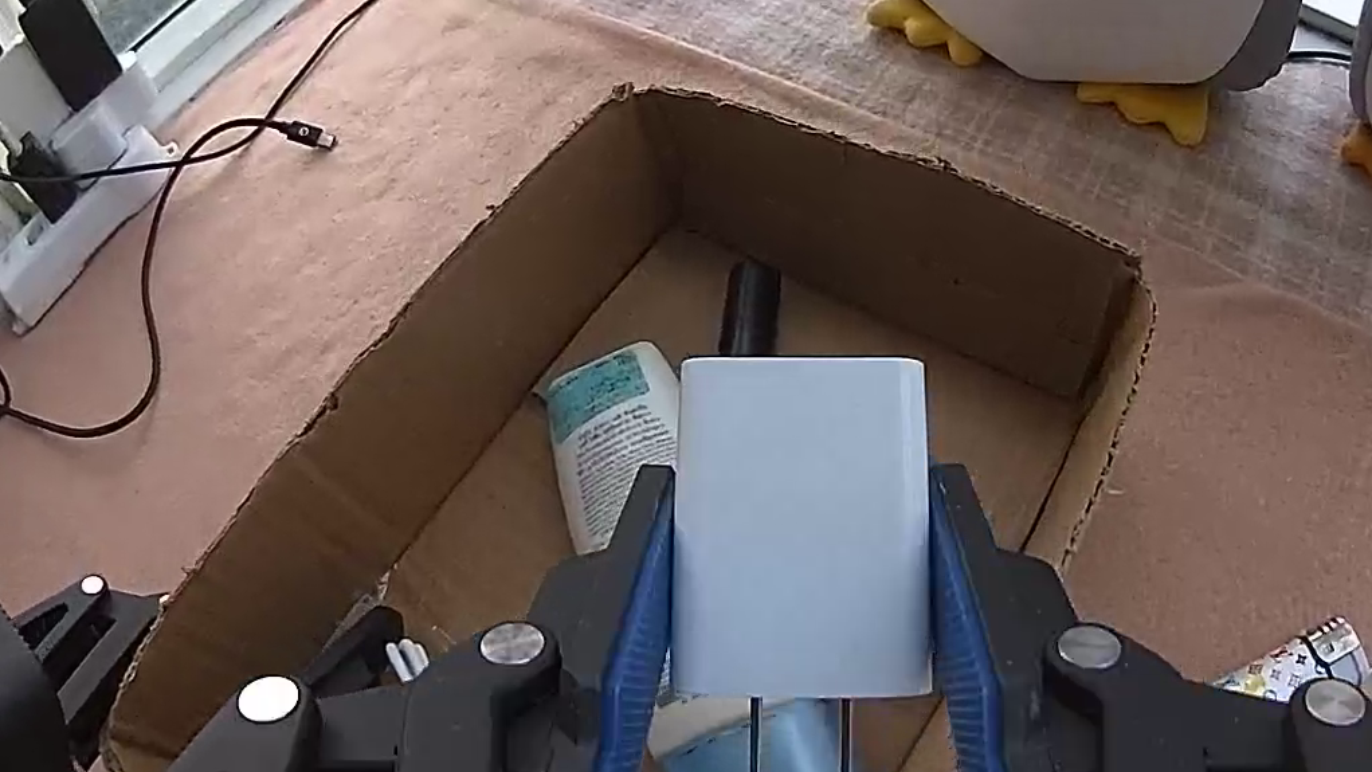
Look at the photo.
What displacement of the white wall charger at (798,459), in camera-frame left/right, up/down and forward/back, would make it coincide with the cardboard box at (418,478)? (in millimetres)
113 to the left, 37 down and 118 forward
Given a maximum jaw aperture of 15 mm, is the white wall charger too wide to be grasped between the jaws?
Yes
